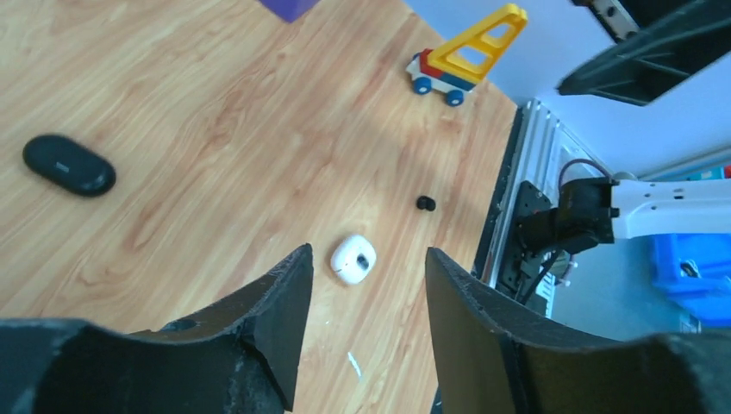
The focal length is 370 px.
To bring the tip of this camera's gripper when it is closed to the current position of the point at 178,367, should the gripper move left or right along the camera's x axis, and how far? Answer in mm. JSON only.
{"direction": "left", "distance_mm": 23}

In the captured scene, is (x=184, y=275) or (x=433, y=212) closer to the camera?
(x=184, y=275)

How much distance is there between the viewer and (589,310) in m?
0.63

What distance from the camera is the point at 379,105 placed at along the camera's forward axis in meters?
0.53

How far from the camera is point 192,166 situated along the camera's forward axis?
1.235ft

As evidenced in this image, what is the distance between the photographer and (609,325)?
642 mm

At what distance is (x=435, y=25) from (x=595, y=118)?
0.37 m

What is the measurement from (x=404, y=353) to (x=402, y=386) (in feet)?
0.12

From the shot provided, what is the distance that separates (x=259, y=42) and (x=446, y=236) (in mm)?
349

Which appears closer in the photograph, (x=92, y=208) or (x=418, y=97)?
(x=92, y=208)

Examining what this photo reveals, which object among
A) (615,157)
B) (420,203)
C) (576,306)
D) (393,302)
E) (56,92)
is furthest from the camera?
(615,157)

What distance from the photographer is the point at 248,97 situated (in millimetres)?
430

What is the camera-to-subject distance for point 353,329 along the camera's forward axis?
16.18 inches

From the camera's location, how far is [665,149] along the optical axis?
729 millimetres

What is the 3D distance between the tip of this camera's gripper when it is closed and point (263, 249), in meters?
0.26

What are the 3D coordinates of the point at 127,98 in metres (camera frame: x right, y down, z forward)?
(-0.242, -0.110, 0.364)

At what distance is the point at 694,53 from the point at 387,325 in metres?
0.36

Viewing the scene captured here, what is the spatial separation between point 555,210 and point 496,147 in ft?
0.50

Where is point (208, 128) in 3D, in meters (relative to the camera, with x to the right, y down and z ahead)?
(-0.175, -0.088, 0.396)

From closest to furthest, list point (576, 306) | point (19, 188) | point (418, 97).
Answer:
point (19, 188), point (418, 97), point (576, 306)

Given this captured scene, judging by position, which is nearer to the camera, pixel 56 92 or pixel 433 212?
pixel 56 92

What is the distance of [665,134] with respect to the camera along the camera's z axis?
0.70 metres

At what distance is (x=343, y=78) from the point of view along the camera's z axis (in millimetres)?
510

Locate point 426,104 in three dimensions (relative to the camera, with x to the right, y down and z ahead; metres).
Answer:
(0.084, -0.164, 0.578)

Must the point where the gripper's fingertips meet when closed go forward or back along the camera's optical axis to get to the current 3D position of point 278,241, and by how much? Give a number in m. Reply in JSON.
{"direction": "forward", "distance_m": 0.248}

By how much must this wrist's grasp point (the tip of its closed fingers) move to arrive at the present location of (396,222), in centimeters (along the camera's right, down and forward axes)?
(3.2, -0.1, 33.2)

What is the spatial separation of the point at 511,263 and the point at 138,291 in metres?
0.47
